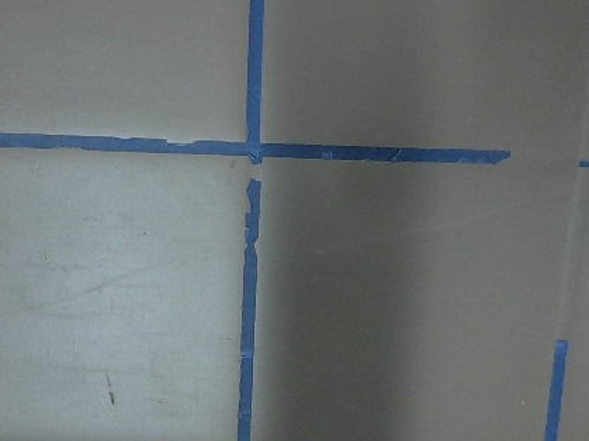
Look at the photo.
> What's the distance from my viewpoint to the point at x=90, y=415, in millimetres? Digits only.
492
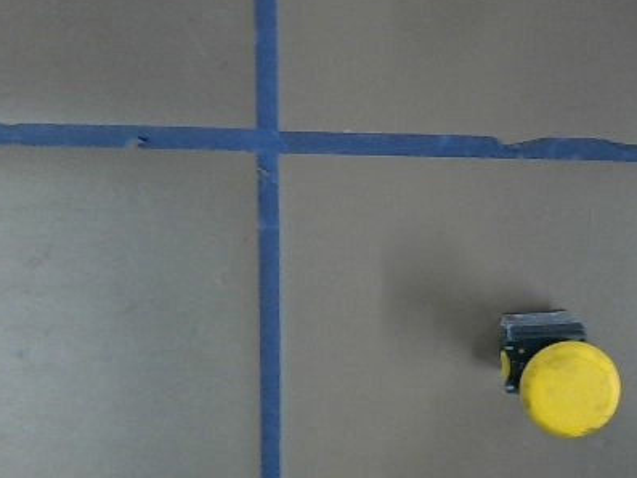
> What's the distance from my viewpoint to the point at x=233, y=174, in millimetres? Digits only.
353
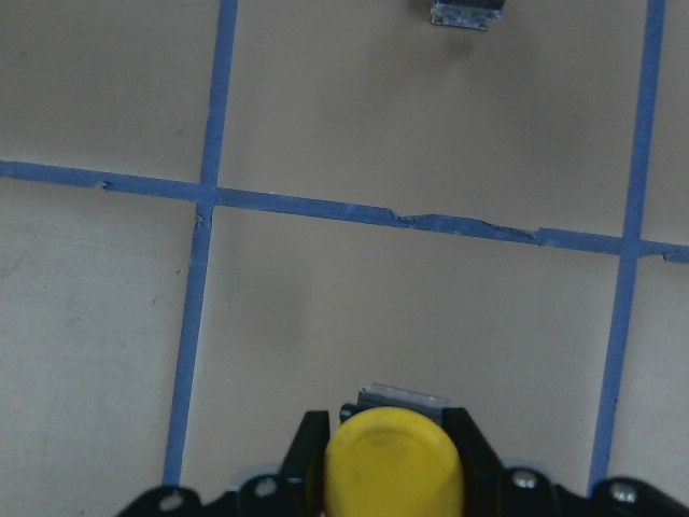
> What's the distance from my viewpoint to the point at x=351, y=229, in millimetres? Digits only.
281
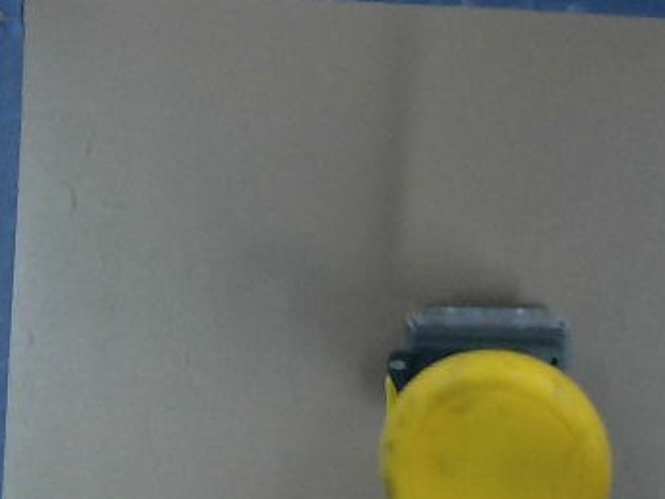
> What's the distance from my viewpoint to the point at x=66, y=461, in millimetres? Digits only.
242
